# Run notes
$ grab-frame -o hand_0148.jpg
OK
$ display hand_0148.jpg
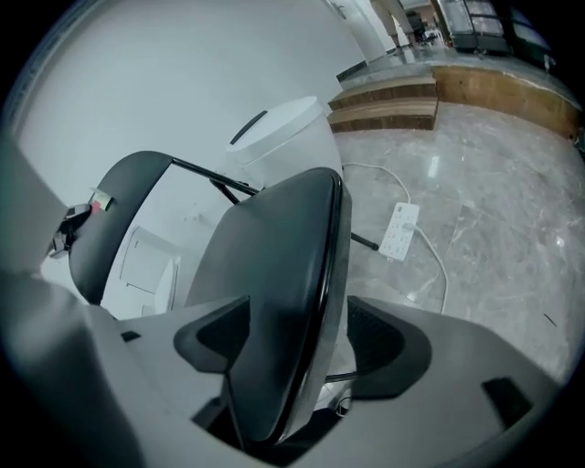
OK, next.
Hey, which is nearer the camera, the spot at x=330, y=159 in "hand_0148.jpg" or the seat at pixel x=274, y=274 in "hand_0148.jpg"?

the seat at pixel x=274, y=274 in "hand_0148.jpg"

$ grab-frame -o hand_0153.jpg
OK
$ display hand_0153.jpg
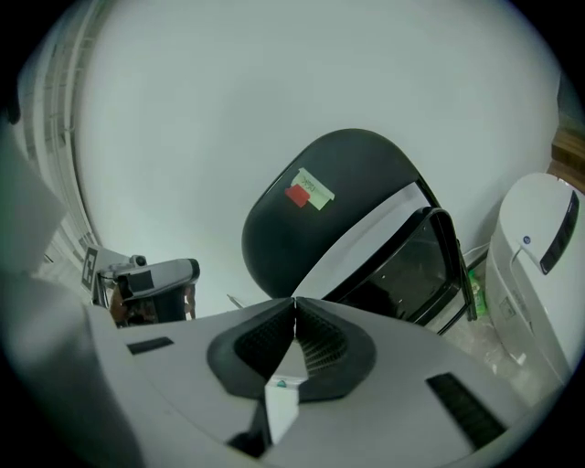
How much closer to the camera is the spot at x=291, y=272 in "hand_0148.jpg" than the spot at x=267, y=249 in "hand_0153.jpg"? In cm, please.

18.3 cm

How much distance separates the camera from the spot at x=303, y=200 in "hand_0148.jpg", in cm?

roughly 14.2 cm

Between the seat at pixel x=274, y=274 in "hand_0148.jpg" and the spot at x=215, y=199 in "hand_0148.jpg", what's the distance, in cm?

roughly 109.0 cm

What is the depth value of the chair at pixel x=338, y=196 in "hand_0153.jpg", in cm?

roughly 25.7 cm

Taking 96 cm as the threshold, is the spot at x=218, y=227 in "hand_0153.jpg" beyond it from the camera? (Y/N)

N

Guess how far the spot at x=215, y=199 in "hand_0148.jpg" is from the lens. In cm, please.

roughly 99.0 cm

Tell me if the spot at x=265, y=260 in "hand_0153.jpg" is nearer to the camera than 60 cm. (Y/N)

Y

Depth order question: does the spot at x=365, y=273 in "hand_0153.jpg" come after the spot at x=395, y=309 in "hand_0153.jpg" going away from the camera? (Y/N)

N

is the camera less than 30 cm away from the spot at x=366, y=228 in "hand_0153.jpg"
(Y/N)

N

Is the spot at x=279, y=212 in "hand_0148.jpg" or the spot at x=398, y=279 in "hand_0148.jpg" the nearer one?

the spot at x=279, y=212 in "hand_0148.jpg"

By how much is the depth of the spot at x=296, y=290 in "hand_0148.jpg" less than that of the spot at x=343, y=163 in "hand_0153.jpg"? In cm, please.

13.2 cm

